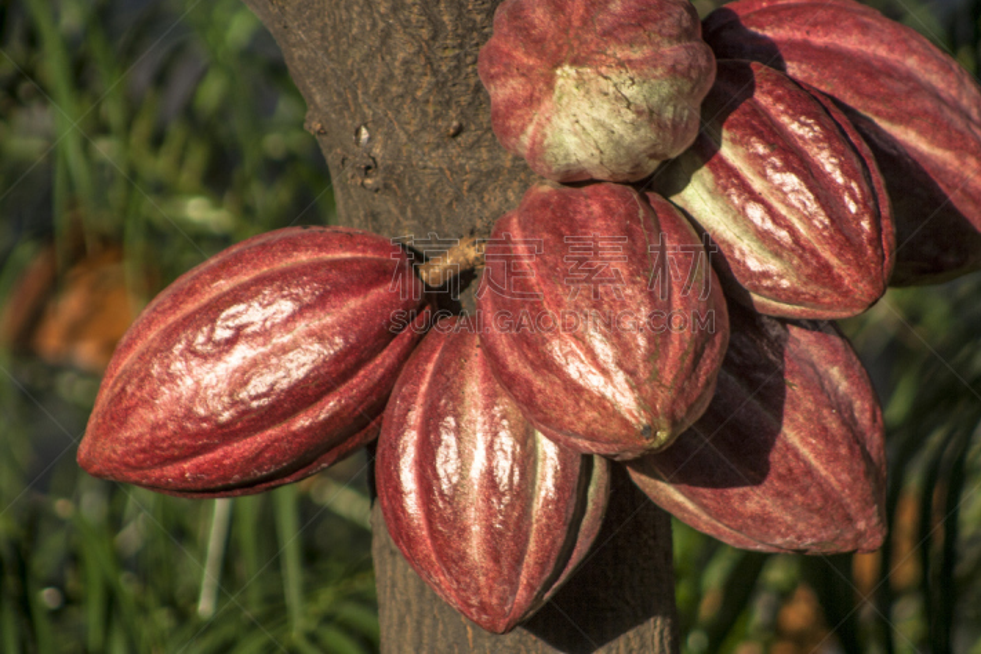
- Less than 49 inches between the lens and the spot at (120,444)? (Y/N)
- Y
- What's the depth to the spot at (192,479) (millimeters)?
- Approximately 549 millimeters.
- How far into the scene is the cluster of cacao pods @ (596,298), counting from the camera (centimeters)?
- That's 50.2 centimeters.
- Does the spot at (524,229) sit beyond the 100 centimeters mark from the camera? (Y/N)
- N
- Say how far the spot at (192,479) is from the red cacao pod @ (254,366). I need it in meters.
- My estimate is 0.061 meters.
